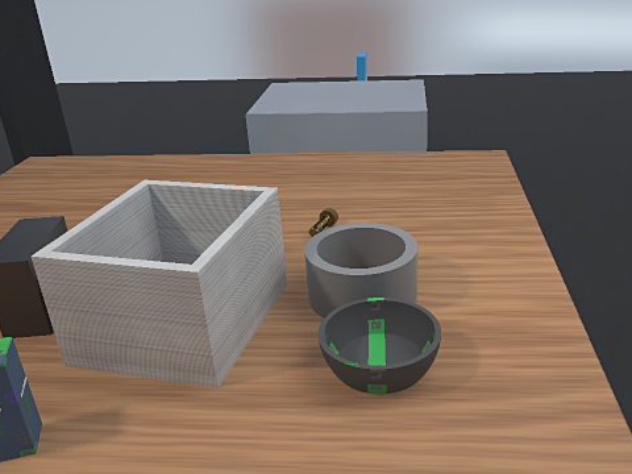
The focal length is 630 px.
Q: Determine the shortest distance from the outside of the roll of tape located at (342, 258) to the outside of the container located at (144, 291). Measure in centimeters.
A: 2.5 cm
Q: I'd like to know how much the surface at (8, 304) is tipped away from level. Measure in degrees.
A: 90 degrees
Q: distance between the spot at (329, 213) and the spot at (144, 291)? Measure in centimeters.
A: 28.1 cm
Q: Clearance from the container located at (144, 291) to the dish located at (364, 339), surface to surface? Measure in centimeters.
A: 6.4 cm
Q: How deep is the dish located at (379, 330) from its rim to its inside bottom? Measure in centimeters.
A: 2.6 cm
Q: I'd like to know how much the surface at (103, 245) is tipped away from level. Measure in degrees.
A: 90 degrees
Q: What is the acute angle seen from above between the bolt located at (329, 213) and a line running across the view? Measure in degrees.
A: 65 degrees
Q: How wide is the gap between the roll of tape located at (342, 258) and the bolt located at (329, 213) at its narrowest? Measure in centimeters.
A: 6.9 cm
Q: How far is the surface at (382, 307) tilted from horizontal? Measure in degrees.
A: 79 degrees
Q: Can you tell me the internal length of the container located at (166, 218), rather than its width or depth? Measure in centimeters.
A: 12.9 cm
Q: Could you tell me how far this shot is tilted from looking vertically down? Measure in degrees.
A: 64 degrees
